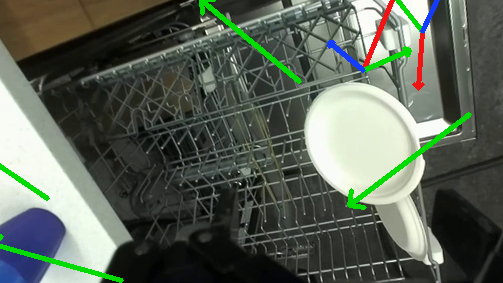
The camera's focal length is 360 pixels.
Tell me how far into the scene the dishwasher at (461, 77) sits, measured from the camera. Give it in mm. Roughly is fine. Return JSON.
{"result_mm": 881}
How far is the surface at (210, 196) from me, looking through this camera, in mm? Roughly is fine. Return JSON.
{"result_mm": 694}
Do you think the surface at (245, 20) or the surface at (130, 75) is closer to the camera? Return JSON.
{"result": "surface at (130, 75)"}
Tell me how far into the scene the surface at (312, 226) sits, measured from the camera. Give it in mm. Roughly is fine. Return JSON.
{"result_mm": 738}
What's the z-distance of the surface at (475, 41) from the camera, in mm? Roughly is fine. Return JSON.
{"result_mm": 1058}
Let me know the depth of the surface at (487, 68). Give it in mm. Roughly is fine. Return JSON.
{"result_mm": 1085}
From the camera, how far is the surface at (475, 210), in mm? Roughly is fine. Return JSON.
{"result_mm": 129}
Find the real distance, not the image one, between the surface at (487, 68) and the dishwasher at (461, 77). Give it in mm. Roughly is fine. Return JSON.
{"result_mm": 292}
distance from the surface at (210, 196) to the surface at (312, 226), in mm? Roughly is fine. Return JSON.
{"result_mm": 220}
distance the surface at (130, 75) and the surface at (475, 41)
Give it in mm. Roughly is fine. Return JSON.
{"result_mm": 1012}
